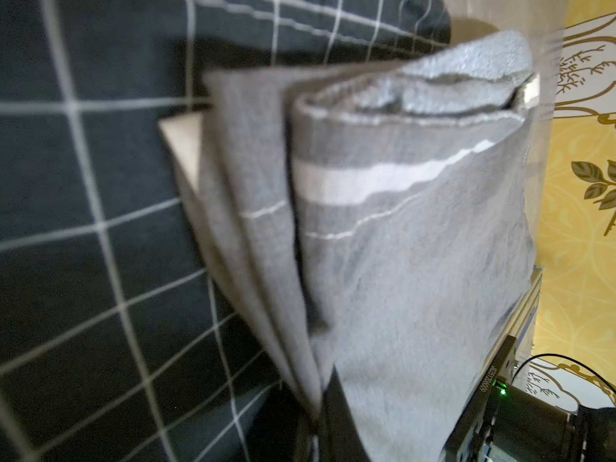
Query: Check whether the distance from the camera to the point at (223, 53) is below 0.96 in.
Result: no
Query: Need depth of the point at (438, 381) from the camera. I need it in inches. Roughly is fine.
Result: Close to 7 in.
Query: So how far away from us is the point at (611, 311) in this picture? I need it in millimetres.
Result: I'd estimate 434 mm.
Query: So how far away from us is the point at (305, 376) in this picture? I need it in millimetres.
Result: 72 mm, roughly.
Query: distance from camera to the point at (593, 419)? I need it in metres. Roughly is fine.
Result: About 0.23 m.
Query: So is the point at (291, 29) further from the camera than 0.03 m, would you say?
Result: yes
